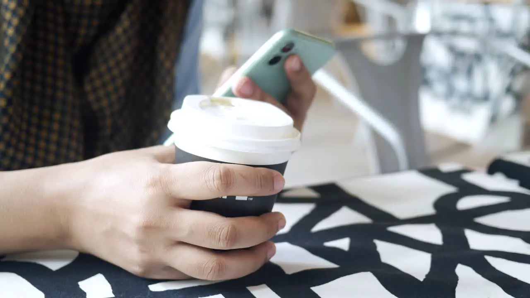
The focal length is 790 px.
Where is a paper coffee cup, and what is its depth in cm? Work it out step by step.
Location: (234, 143)
Edges: (180, 108), (282, 174)
Size in the image = sqrt((282 - 180)^2 + (174 - 108)^2) = 121 px
Real size ≈ 8.3 cm
Distance from the camera = focal length * real size / size in the image = 790 * 8.3 / 121 = 54.2 cm
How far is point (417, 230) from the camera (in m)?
0.676
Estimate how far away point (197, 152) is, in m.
0.540
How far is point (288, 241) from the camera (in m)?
0.656
